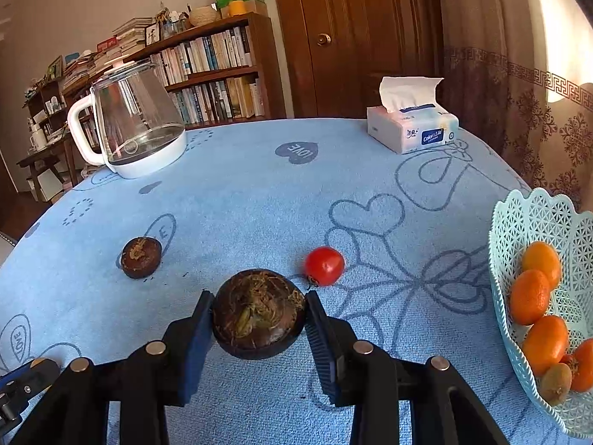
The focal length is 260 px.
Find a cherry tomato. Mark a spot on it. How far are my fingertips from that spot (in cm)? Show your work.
Where the fingertips would meet: at (259, 305), depth ≈ 12.9 cm
Cherry tomato: at (324, 265), depth ≈ 17.3 cm
Ahead = object depth - fingertip depth = 17.3 - 12.9 = 4.4 cm
Right of the fingertips ≈ 4.4 cm
Down from the fingertips ≈ -1.4 cm
Total distance = sqrt(ahead^2 + right^2 + down^2) = sqrt(4.4^2 + 4.4^2 + (-1.4)^2) = 6.4 cm
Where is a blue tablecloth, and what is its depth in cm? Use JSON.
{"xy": [260, 192], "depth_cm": 29.1}
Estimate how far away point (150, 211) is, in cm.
30.1
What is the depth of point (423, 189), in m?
0.243
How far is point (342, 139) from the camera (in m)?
0.370
